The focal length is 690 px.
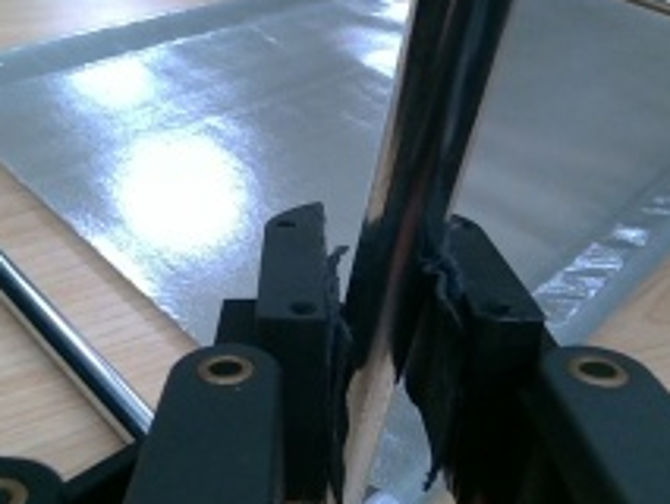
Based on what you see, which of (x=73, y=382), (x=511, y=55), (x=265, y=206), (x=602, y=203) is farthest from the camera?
(x=511, y=55)

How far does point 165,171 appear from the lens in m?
0.261

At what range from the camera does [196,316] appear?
0.203 m

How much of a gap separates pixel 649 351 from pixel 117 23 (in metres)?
0.304

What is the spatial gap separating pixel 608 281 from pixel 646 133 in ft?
0.422

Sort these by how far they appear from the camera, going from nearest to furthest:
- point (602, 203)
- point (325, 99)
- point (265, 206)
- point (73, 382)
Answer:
1. point (73, 382)
2. point (265, 206)
3. point (602, 203)
4. point (325, 99)

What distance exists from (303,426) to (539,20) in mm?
423

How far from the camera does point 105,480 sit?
6.9 cm

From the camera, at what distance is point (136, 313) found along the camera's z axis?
0.200 m

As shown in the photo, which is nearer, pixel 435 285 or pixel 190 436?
pixel 190 436

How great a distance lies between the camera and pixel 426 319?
0.092 metres

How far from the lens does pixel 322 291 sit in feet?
0.275

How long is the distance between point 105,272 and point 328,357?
15.0 centimetres

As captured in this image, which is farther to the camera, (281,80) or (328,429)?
(281,80)

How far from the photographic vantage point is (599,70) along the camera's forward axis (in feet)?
1.281

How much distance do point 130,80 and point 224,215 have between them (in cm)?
11.4

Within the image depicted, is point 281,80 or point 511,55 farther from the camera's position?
point 511,55

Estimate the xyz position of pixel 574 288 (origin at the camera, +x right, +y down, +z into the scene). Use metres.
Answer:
(0.081, 0.012, 0.237)

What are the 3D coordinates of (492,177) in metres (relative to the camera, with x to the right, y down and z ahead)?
(0.065, -0.031, 0.287)

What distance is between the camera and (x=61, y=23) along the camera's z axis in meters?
0.357

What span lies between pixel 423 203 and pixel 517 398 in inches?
1.00

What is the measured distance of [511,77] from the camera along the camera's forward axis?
369 mm

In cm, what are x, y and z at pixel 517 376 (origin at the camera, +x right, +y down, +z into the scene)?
(2.1, 1.4, 8.0)
